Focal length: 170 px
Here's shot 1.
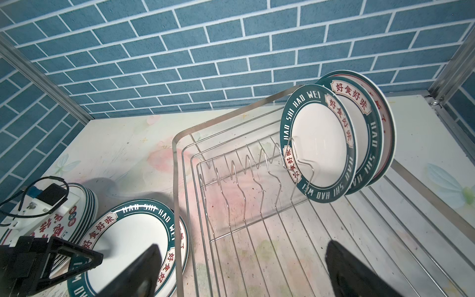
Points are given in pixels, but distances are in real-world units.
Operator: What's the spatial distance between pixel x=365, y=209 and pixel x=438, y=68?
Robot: 40.8 centimetres
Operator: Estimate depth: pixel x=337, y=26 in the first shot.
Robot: 37.2 centimetres
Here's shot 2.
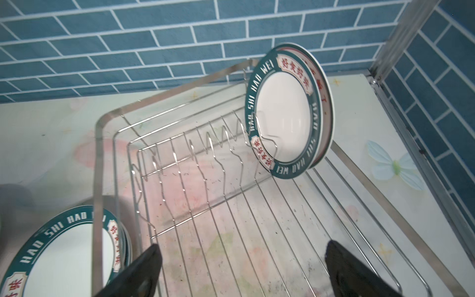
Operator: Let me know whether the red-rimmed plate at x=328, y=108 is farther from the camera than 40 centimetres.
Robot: no
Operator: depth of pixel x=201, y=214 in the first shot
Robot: 35.9 centimetres
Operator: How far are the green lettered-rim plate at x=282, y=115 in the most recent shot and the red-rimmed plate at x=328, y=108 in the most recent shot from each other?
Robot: 8.8 centimetres
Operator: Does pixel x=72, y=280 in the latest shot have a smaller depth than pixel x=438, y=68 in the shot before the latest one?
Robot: yes
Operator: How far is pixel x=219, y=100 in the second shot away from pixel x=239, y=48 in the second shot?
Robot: 13.0 centimetres
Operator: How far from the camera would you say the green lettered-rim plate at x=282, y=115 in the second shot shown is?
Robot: 27.4 centimetres
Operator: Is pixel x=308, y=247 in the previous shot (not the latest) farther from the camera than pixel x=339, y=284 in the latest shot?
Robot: yes
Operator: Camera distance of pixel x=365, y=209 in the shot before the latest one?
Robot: 30.3 centimetres
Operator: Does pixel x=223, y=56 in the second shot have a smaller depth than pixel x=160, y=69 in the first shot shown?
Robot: yes
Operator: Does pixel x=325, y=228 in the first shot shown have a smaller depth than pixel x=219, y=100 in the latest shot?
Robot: yes
